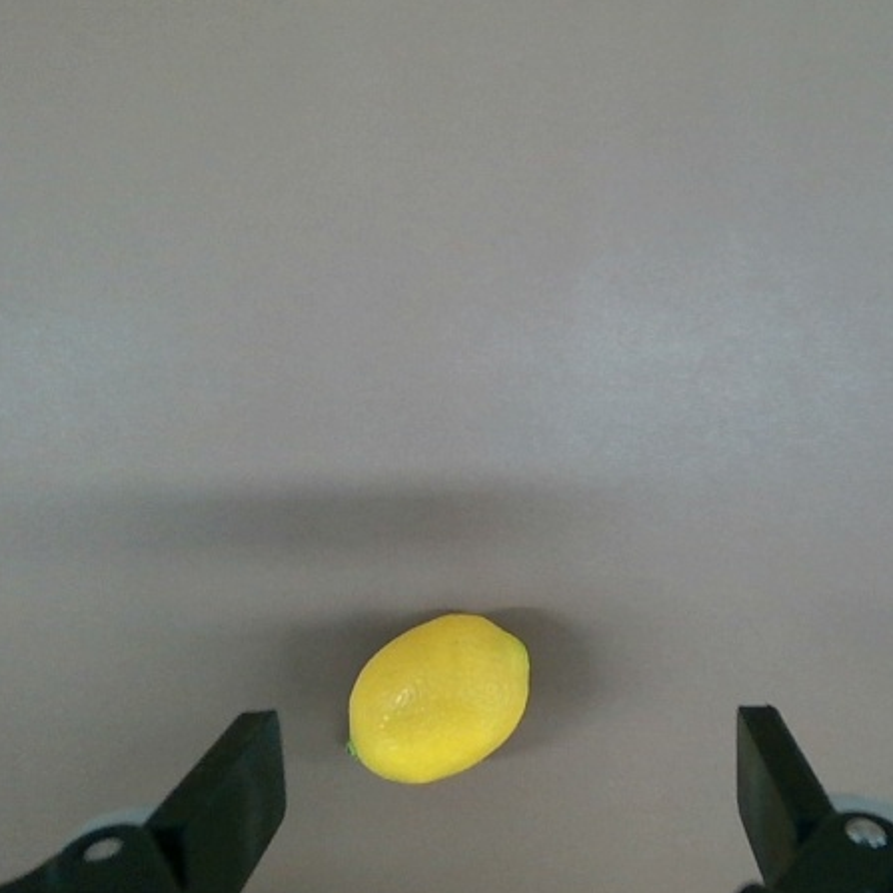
The lemon has a width of 8.1 cm.
